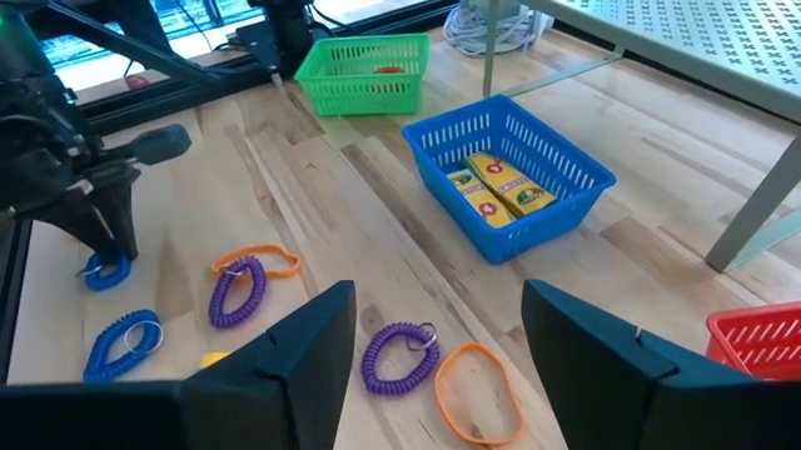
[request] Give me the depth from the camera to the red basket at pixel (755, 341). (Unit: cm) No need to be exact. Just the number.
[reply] 23
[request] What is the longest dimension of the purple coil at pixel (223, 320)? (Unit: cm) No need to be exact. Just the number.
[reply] 6
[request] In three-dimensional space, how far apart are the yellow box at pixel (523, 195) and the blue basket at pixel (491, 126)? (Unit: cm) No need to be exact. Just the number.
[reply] 9
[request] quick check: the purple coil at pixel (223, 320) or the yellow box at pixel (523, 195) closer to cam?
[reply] purple coil
